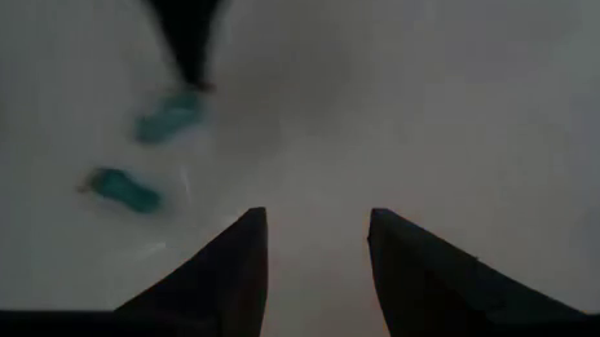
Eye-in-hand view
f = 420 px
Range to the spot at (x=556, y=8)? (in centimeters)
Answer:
About 30.2 cm.
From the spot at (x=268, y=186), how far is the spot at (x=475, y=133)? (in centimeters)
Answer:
About 14.0 cm.
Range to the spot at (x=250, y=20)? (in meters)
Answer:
About 0.307 m.
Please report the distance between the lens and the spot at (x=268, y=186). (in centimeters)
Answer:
About 27.5 cm.
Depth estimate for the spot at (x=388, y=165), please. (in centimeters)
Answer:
About 27.7 cm.
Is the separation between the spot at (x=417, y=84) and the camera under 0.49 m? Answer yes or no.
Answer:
Yes.
